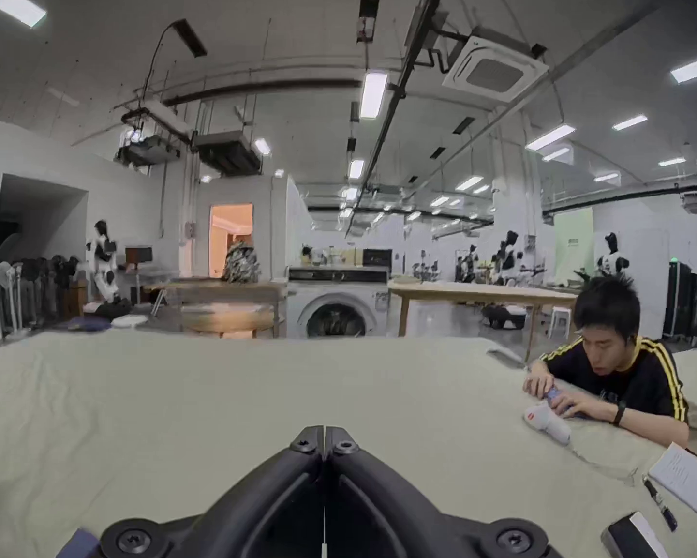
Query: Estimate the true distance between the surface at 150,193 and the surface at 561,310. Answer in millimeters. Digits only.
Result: 8436
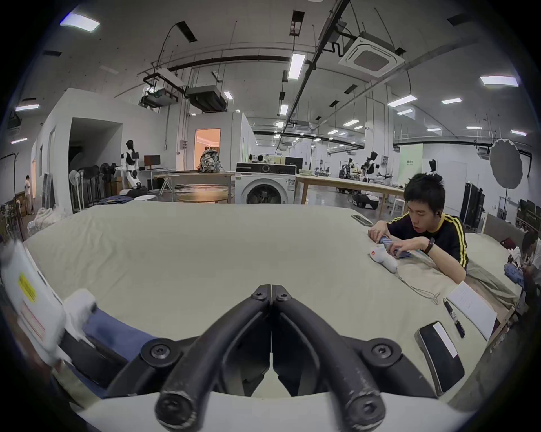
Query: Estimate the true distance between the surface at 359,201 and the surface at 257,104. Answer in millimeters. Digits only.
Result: 6988
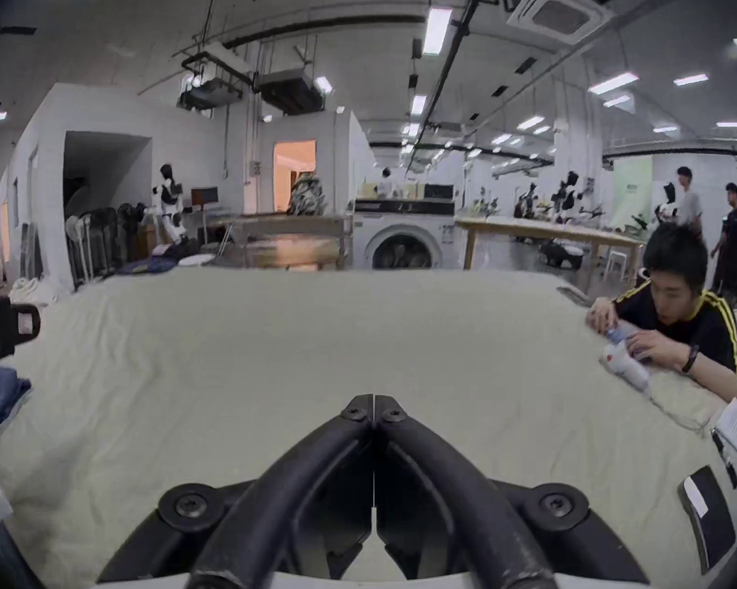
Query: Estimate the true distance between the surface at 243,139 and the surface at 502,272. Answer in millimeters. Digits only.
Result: 6414
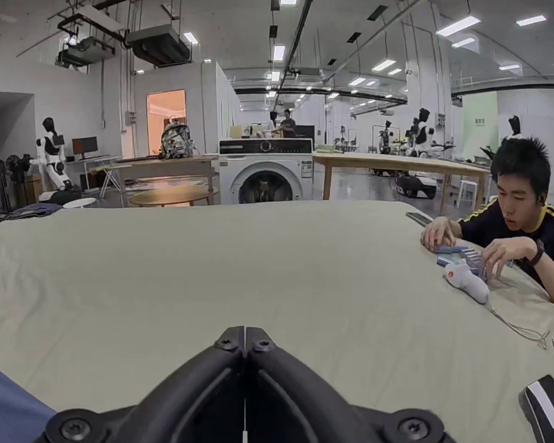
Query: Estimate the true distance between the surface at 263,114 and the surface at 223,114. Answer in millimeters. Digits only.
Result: 1614
